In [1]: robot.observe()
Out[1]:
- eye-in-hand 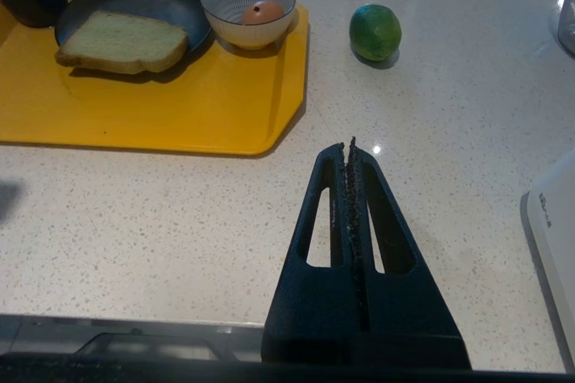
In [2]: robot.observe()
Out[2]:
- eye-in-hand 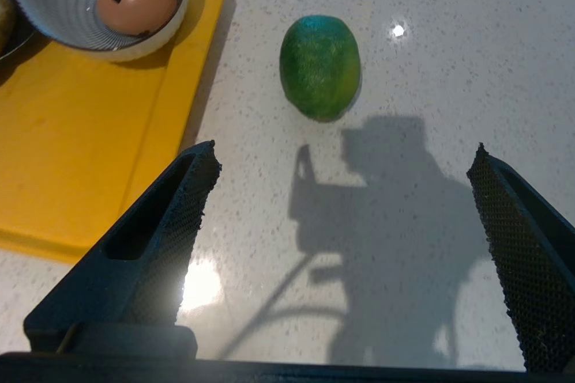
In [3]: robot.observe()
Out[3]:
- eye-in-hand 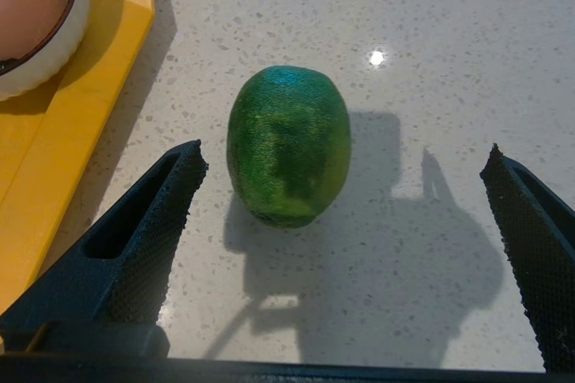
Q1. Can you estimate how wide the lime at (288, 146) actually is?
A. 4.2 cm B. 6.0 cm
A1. B

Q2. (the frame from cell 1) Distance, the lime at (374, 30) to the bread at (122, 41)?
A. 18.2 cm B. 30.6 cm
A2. B

